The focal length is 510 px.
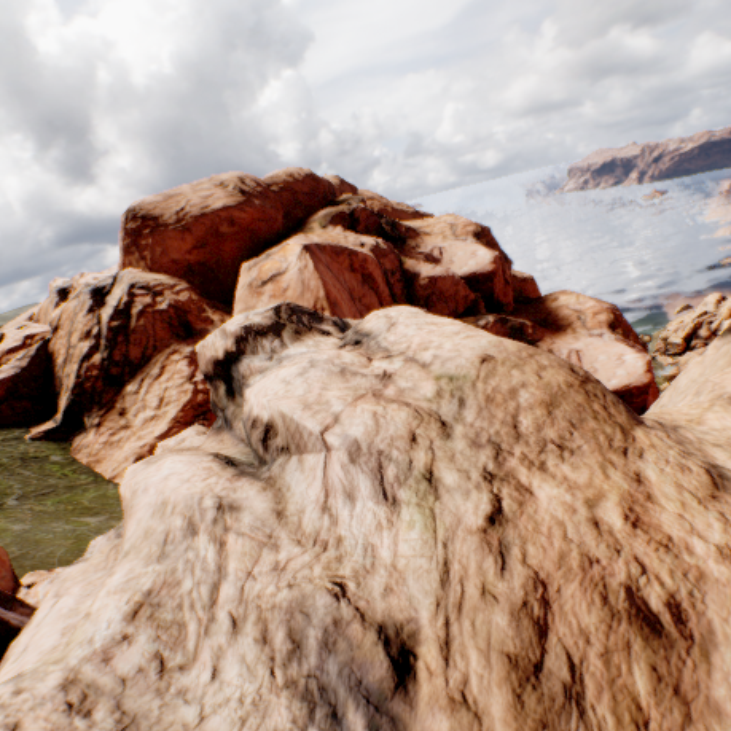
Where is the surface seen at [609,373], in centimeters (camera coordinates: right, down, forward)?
(1888, 75, 3879)

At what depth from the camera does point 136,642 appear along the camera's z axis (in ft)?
6.47

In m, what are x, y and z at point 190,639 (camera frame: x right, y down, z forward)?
(-0.72, 1.14, 2.02)

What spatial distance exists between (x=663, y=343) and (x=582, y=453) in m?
74.0

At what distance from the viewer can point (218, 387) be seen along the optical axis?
15.1ft

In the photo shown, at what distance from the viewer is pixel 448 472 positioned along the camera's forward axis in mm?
2093

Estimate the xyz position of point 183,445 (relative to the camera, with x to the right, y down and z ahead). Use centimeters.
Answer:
(-174, 79, 492)

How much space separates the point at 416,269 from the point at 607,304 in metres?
19.1

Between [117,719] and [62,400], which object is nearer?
[117,719]

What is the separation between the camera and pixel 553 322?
4539 centimetres

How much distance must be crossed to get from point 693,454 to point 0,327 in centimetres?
8471

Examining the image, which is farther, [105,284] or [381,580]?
[105,284]

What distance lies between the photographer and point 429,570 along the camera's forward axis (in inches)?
71.0

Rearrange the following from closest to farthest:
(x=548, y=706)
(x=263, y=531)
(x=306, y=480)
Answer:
(x=548, y=706), (x=263, y=531), (x=306, y=480)

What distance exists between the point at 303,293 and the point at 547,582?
93.4 ft

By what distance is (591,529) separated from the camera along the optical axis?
1.73 metres

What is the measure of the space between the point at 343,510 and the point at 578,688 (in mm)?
1102

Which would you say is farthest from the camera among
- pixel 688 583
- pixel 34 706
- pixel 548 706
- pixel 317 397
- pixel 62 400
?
pixel 62 400

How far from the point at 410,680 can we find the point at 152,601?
1.22 m

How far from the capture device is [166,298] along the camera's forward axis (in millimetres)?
36433

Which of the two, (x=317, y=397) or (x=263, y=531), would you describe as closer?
(x=263, y=531)

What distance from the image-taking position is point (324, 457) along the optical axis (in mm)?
2372

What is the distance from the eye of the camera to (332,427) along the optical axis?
7.92 ft
